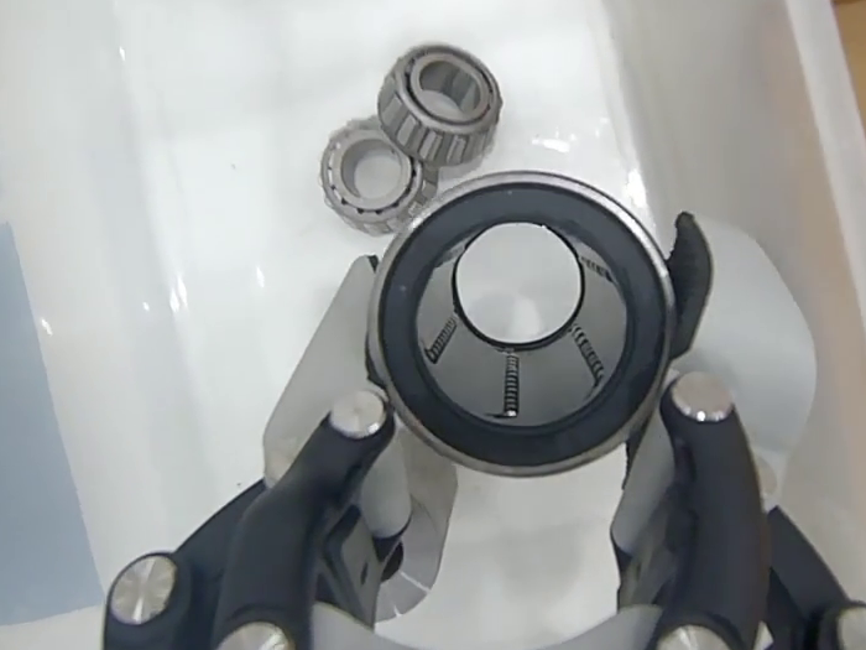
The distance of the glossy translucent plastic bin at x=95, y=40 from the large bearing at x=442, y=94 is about 128 mm.
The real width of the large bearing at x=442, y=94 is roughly 35 mm.
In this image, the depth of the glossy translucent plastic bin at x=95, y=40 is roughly 202 mm.
